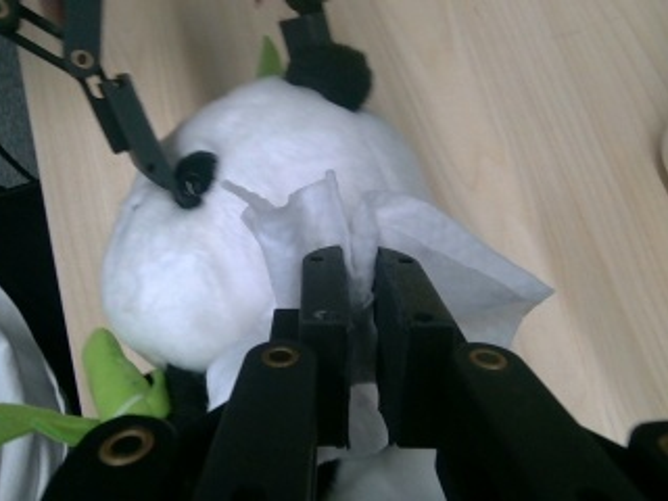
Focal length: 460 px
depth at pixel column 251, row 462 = 49 mm
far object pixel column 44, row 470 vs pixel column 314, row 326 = pixel column 44, row 470
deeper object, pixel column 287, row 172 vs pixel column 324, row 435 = pixel column 287, row 172
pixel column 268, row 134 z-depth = 156 mm
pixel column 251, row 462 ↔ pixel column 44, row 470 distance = 320 mm
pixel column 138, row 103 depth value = 138 mm
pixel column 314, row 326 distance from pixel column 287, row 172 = 88 mm
